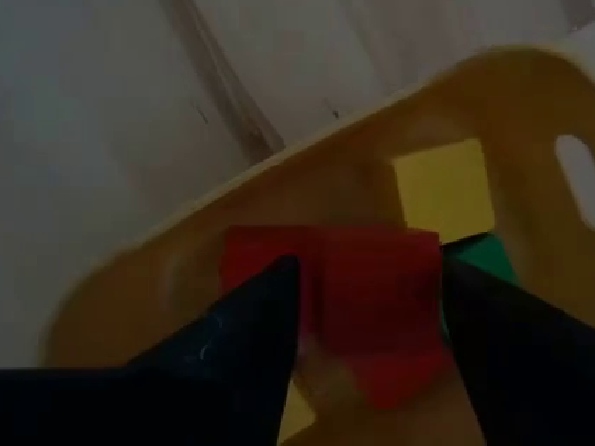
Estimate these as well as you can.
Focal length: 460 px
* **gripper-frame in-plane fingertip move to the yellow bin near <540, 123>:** 1.9 in right and 1.1 in up
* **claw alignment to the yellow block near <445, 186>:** 0.9 in right and 0.4 in up
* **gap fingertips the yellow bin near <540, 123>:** 2.7 in
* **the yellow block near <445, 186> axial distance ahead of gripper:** 1.4 in
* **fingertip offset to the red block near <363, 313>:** 0.2 in left, 0.1 in down and 0.5 in back
